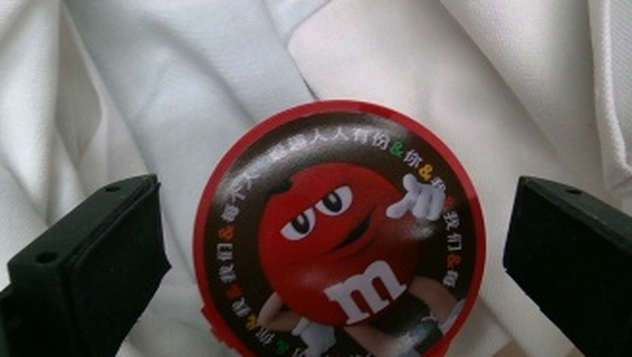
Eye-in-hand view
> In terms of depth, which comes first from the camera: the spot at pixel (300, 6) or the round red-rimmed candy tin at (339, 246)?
Closer: the round red-rimmed candy tin at (339, 246)
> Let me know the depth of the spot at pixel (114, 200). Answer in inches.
Approximately 3.3 inches.
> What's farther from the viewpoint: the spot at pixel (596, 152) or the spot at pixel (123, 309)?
The spot at pixel (596, 152) lies farther out.
